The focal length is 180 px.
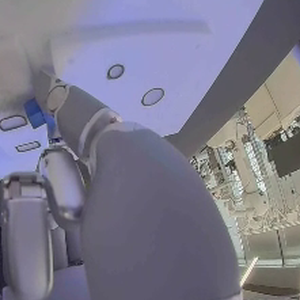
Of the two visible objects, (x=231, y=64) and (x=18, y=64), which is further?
(x=231, y=64)

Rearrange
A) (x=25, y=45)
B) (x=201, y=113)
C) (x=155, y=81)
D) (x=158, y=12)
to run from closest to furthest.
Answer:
(x=25, y=45), (x=158, y=12), (x=155, y=81), (x=201, y=113)

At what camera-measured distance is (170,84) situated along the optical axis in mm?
165

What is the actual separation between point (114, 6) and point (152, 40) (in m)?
0.032

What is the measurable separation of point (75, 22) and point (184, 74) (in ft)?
0.334

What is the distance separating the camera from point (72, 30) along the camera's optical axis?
0.089 meters

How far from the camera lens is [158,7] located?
0.333ft

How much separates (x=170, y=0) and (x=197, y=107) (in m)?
0.157

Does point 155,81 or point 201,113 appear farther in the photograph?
point 201,113

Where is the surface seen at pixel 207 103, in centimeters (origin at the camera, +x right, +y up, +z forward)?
(8.0, 5.0, 25.0)

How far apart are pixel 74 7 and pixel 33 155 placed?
134mm

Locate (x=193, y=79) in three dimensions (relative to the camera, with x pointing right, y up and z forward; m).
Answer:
(0.044, 0.054, 0.175)

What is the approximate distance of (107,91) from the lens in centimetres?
13.5

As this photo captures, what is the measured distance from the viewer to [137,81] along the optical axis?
142mm

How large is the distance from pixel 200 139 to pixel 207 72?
0.687 feet

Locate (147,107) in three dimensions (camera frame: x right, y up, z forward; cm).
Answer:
(-0.2, 3.3, 18.0)

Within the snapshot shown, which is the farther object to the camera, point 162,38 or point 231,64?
point 231,64

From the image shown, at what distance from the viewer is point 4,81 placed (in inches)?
3.25

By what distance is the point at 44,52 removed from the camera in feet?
0.293

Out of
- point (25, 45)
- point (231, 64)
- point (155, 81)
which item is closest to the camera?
point (25, 45)

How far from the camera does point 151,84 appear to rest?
0.152 m

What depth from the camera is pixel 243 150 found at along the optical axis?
263.6 centimetres

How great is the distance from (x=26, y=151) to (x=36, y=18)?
11.5 centimetres
